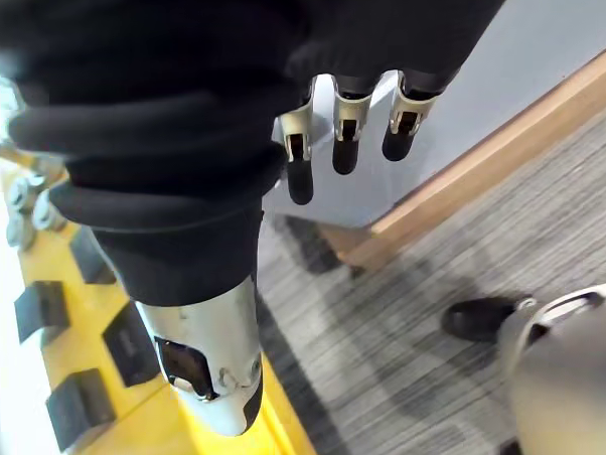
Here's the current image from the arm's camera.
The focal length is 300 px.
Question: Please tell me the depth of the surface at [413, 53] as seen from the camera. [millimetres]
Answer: I'd say 67 millimetres.

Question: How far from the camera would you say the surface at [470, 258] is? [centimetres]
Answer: Looks like 55 centimetres.

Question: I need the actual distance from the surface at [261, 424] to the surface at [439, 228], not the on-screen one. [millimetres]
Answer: My estimate is 443 millimetres.

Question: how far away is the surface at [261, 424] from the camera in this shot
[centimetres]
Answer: I'd estimate 42 centimetres.

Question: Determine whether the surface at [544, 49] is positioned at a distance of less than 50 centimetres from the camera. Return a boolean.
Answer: True

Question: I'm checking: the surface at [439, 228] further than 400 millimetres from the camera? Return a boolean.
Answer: True

